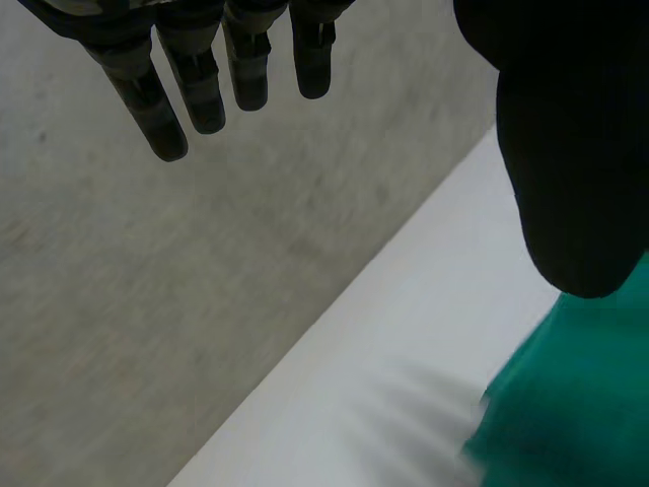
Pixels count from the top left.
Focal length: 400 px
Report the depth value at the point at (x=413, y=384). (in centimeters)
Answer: About 33.5 cm from the camera.
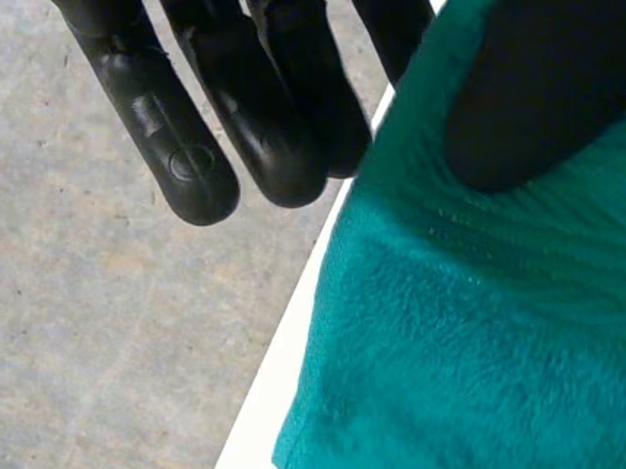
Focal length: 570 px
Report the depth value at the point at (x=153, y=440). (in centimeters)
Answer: About 54.4 cm from the camera.
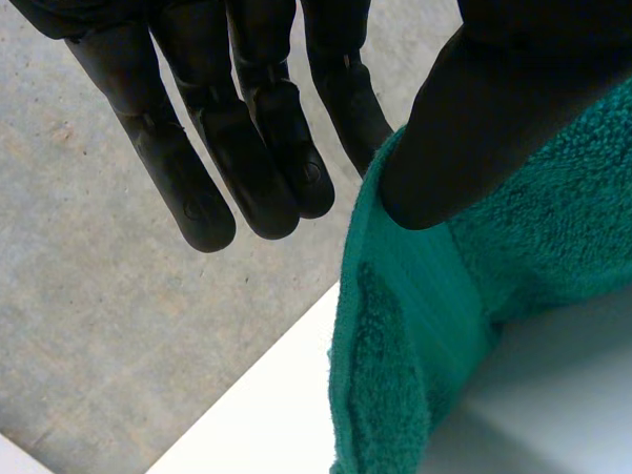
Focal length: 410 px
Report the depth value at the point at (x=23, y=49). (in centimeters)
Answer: About 52.1 cm from the camera.
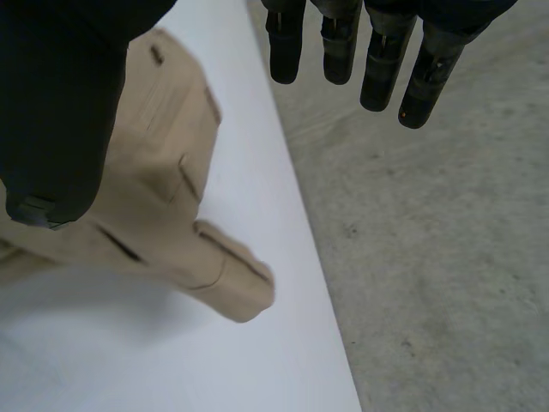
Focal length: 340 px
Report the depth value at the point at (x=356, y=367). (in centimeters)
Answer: About 58.3 cm from the camera.
